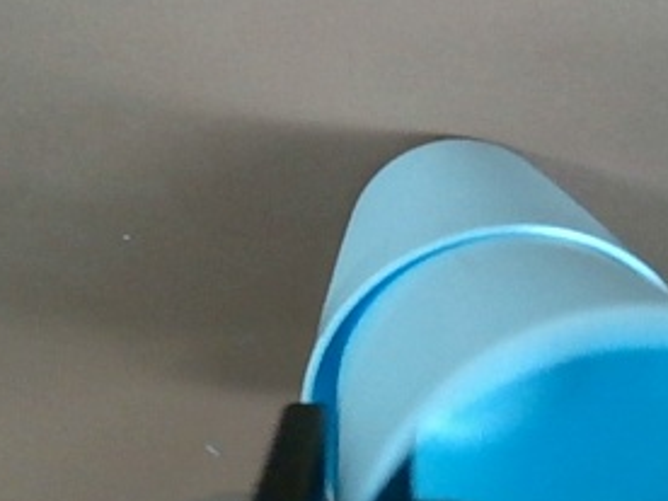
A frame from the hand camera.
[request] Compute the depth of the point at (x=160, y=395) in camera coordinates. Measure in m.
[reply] Approximately 0.275 meters.
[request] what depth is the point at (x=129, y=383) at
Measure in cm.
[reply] Approximately 27.3 centimeters.
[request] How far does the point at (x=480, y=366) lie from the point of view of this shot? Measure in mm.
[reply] Approximately 128 millimeters.
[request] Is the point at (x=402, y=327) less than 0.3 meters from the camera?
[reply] Yes.
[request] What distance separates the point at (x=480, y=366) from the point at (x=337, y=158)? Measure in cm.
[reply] Approximately 12.4 centimeters.
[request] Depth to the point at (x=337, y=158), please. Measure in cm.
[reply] Approximately 24.4 centimeters.
